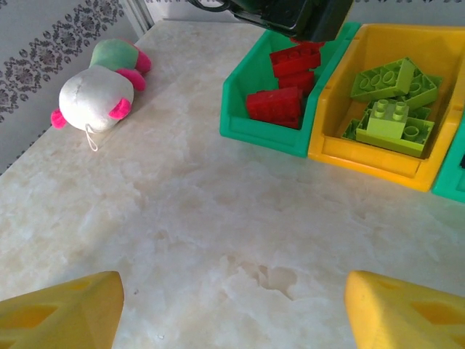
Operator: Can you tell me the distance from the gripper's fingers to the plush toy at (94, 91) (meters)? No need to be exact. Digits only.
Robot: 0.44
